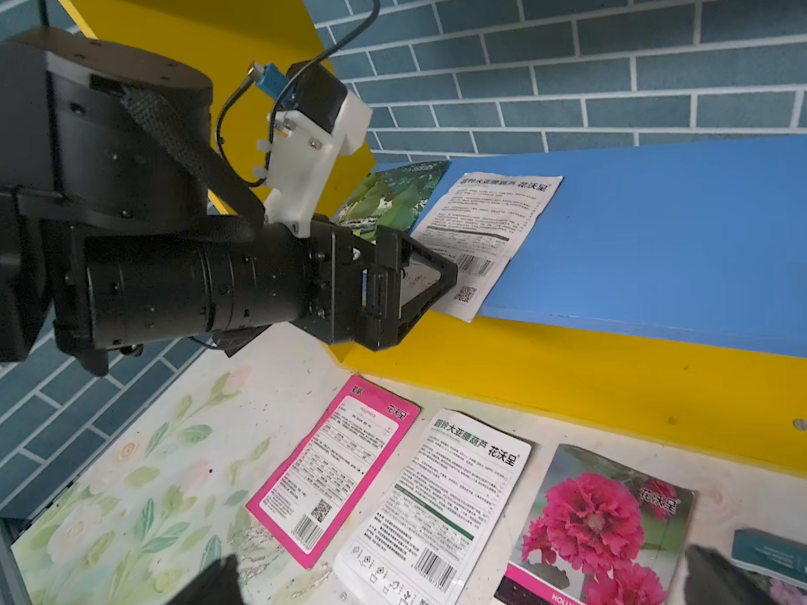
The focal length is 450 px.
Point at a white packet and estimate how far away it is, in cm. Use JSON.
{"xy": [407, 559], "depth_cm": 38.5}
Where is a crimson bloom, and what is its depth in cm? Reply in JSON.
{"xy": [629, 595], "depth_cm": 32.1}
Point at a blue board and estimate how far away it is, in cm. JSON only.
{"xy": [745, 245], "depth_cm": 30.6}
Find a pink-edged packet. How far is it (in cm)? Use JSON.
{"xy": [314, 490], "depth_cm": 46.1}
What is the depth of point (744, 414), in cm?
36.8
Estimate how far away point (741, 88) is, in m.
0.450
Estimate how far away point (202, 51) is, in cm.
37.3
